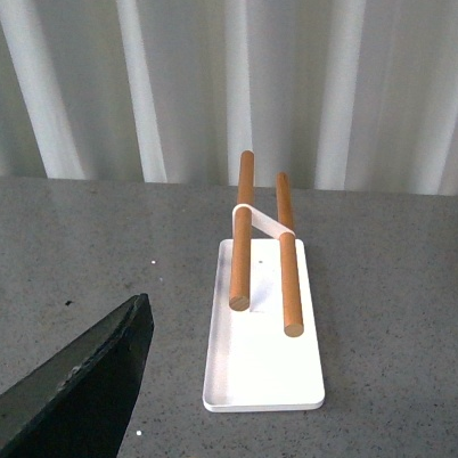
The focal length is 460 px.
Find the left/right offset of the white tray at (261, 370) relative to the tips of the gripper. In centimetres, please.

3.5 to the left

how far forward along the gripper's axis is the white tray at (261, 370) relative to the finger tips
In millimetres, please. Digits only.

215

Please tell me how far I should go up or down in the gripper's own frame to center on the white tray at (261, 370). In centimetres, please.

26.0 down

